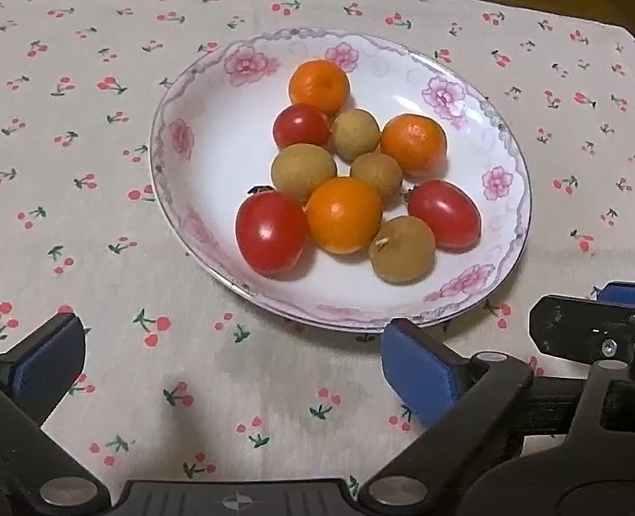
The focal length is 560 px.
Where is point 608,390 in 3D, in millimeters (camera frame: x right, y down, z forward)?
(53, 25, 90)

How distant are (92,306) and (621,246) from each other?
28.7 cm

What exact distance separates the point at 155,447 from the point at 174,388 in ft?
0.09

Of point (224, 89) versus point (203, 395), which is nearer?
point (203, 395)

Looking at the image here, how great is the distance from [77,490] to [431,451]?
0.05 meters

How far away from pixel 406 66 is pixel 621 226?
163mm

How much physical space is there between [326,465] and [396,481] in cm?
15.6

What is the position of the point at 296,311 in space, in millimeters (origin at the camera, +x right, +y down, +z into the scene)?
(-8, 20, 212)

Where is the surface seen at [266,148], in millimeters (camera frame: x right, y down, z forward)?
(-26, -56, 283)

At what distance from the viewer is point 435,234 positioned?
256 millimetres

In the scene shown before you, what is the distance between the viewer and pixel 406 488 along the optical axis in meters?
0.07

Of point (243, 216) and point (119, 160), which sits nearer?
point (243, 216)

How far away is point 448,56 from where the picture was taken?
0.36 meters

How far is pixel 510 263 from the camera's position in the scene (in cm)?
23.7

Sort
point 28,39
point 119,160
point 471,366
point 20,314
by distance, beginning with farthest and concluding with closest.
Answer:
point 28,39, point 119,160, point 20,314, point 471,366

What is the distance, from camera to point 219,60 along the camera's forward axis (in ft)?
0.92

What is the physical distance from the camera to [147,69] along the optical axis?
12.44 inches

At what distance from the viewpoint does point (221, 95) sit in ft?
0.93

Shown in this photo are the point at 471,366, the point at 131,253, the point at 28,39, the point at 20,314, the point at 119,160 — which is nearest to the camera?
the point at 471,366

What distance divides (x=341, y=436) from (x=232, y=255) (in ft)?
0.29

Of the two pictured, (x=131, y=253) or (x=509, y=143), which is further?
(x=509, y=143)

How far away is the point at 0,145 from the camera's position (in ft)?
0.86

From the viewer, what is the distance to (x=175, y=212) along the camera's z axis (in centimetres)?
22.6
